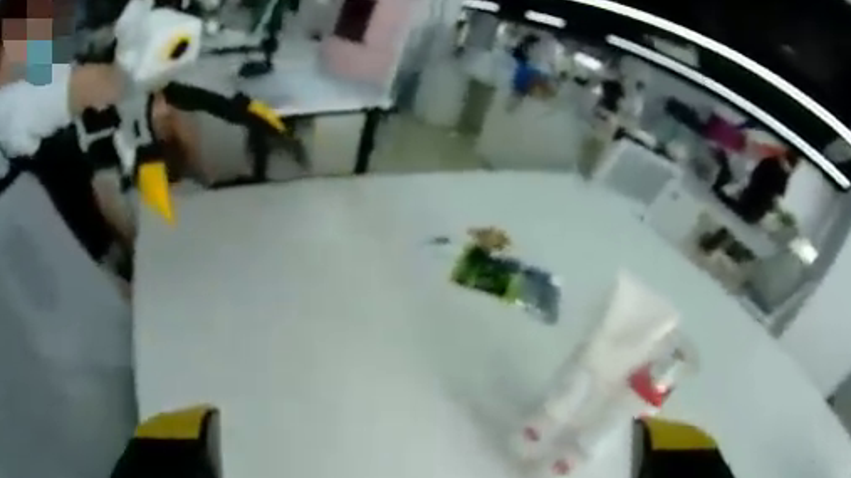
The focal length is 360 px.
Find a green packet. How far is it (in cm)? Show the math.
Pixel: (501, 275)
Endpoints: (459, 259), (557, 302)
Span in the image = √((557 - 459)² + (302 - 259)²) = 107 px
Real span ≈ 16.2 cm
Distance = focal length · real span / span in the image = 360 · 16.2 / 107 = 54.5 cm
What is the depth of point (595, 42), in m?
3.411
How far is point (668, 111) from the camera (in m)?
3.260
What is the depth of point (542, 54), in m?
3.279
